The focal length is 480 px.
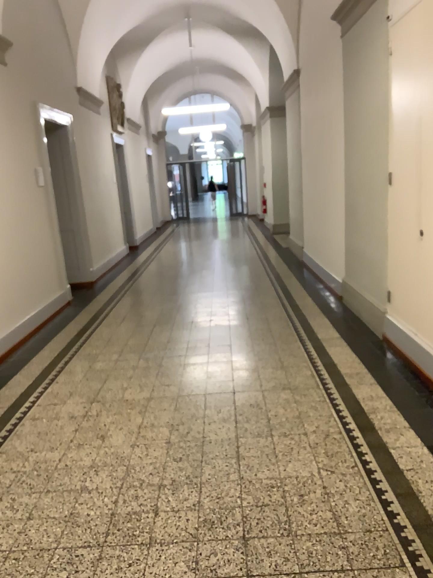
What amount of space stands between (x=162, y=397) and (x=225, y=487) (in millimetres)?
1137

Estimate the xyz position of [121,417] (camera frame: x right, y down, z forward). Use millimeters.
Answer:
(-623, 849, 3146)

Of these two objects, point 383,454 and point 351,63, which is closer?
point 383,454

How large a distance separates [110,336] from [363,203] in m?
2.79

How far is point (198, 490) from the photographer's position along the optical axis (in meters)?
2.37

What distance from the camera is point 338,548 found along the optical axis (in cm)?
195

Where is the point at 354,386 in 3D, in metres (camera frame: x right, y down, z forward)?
(0.95, 0.69, 3.36)

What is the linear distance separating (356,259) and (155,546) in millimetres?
3634

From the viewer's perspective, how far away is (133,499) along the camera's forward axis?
234 centimetres

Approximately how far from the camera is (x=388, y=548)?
1934 mm

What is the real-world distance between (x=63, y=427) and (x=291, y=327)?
2429 mm

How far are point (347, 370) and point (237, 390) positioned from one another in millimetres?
871

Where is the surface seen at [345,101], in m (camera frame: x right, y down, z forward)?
(1.27, -1.85, 4.81)

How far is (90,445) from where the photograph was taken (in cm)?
284

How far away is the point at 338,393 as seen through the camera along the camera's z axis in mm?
3297

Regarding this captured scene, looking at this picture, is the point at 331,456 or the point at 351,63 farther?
the point at 351,63

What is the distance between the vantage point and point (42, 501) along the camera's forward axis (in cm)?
237

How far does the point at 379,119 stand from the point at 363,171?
59 cm

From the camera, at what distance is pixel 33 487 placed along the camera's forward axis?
8.14 feet

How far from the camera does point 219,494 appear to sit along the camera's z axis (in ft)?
7.63
